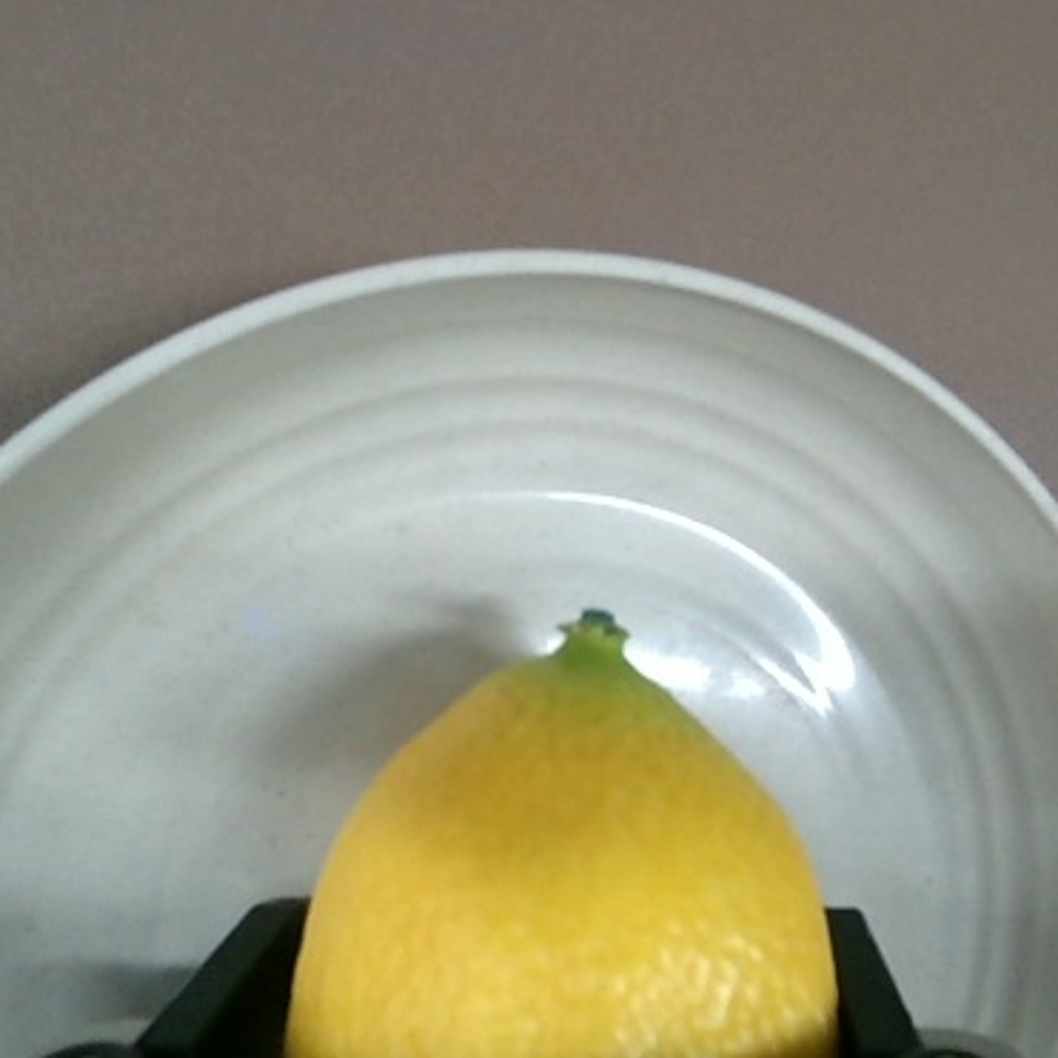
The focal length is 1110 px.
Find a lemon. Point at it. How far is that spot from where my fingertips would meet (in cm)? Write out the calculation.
Where the fingertips would meet: pixel (555, 980), depth ≈ 16.4 cm
Lemon: pixel (563, 1022), depth ≈ 10.4 cm
Ahead = object depth - fingertip depth = 10.4 - 16.4 = -6.0 cm
Right of the fingertips ≈ 0.5 cm
Down from the fingertips ≈ -1.9 cm
Total distance = sqrt(ahead^2 + right^2 + down^2) = sqrt((-6.0)^2 + 0.5^2 + (-1.9)^2) = 6.3 cm
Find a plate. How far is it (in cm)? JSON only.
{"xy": [86, 728], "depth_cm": 13.3}
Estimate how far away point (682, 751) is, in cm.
12.5
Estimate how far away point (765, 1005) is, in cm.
11.2
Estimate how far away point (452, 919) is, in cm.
10.9
